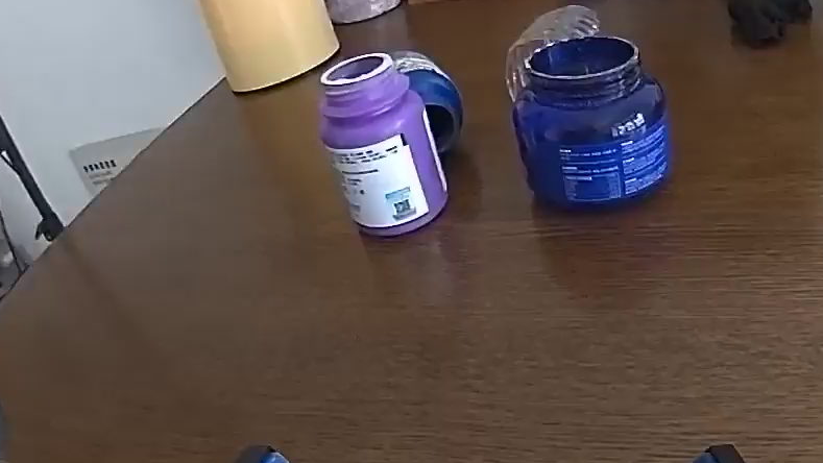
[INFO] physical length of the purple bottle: 112 mm.
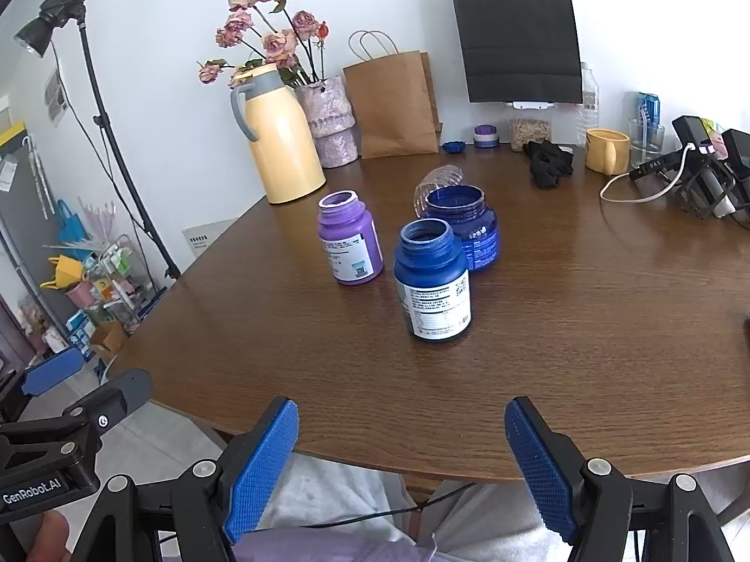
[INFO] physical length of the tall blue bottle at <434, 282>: 108 mm.
